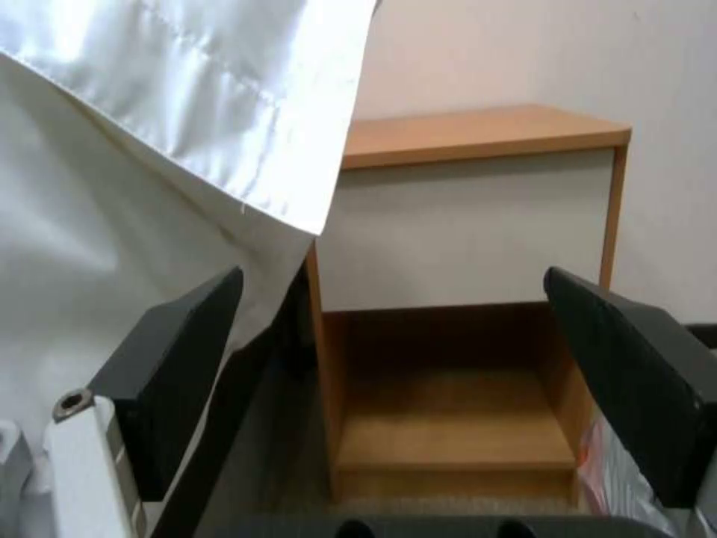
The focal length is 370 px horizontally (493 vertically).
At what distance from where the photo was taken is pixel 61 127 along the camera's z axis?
0.16 meters

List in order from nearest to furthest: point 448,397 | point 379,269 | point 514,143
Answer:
point 514,143 < point 379,269 < point 448,397

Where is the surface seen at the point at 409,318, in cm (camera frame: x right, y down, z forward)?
(11.6, 8.6, 84.8)

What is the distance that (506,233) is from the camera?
44.0 centimetres

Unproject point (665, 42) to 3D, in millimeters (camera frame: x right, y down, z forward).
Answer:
(542, -301, 641)

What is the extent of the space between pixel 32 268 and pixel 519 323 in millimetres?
777

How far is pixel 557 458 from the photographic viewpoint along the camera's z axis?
1.758 feet

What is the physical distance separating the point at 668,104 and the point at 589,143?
439 millimetres

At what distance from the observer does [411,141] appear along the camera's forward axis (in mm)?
452

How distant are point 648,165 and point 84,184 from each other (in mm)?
874

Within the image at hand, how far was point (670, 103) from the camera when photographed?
0.67 m

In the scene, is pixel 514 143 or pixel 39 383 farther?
pixel 514 143

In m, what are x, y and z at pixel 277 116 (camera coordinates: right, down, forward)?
(-0.042, -0.058, 0.186)

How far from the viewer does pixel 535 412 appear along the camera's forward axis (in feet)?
1.98

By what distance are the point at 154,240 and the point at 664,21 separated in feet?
2.75

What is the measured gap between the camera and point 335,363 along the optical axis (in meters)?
0.56

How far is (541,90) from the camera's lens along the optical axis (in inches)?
26.79

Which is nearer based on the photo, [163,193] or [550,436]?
[163,193]

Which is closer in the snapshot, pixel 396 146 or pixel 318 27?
pixel 318 27

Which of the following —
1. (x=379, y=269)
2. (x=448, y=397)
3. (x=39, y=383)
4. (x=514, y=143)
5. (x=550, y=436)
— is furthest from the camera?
(x=448, y=397)

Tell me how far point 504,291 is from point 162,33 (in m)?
0.41

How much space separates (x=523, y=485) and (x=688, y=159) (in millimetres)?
568

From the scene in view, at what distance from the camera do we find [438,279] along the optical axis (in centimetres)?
46.3
